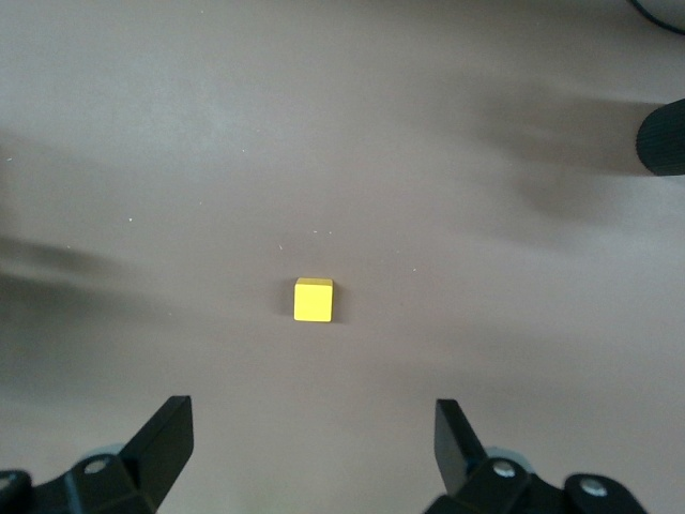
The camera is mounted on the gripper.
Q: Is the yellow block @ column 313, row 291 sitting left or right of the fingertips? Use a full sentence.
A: Compared with the jaws, the yellow block @ column 313, row 291 is off to the left.
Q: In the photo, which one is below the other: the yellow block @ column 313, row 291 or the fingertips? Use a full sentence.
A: In the photo, the fingertips are below the yellow block @ column 313, row 291.
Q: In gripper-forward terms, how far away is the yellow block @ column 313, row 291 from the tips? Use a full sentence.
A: The forward offset of the yellow block @ column 313, row 291 from the gripper's fingertips along the tool axis is 15.4 inches.
